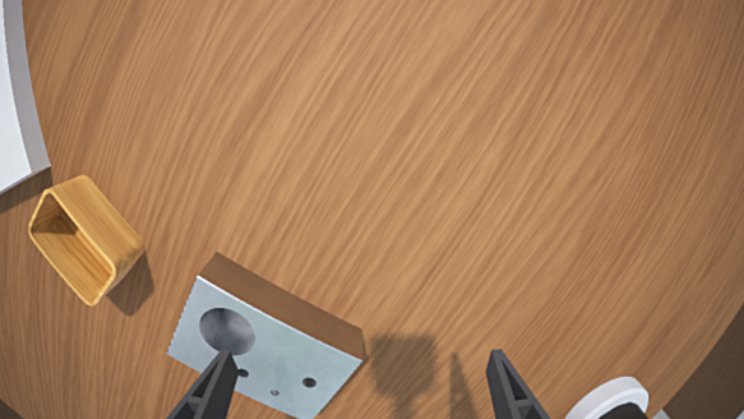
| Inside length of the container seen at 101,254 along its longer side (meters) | 0.061 metres |
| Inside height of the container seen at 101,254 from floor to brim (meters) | 0.031 metres |
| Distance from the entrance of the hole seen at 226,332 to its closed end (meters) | 0.029 metres |
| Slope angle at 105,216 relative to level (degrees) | 90 degrees |
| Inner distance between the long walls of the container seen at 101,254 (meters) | 0.039 metres |
